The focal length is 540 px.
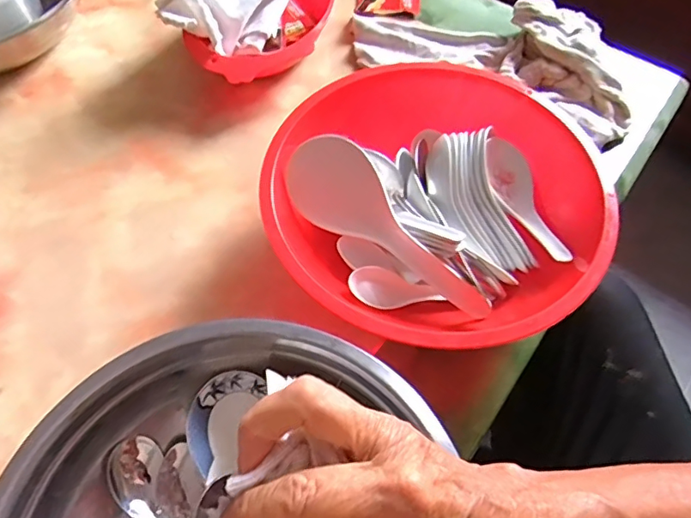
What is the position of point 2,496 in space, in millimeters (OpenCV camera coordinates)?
(-186, 128, 290)

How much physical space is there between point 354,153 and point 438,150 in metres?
0.085

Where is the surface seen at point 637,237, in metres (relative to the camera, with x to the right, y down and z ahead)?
(0.660, -0.049, 1.215)

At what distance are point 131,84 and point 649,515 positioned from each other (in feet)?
1.806

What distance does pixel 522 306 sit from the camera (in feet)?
1.321

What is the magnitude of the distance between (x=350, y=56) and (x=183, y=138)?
0.635ft

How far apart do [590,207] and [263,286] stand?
259 mm

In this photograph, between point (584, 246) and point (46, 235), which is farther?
point (46, 235)

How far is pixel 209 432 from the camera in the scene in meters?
0.354

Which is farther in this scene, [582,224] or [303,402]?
[582,224]

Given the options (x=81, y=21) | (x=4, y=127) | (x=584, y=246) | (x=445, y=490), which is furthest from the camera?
(x=81, y=21)

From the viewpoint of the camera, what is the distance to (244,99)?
53.3 cm

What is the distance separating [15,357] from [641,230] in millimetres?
1220

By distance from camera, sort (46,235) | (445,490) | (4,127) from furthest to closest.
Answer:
(4,127)
(46,235)
(445,490)

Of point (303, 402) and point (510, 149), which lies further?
point (510, 149)

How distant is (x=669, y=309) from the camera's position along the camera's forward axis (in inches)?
36.81

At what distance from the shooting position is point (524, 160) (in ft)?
1.476

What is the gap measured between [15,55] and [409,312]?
47.7cm

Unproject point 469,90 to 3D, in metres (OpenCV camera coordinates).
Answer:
(0.104, -0.141, 0.448)

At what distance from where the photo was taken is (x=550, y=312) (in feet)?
1.107

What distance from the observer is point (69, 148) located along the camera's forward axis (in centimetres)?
50.0

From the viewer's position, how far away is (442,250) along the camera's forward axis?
389 mm

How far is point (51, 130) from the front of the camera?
0.511 m
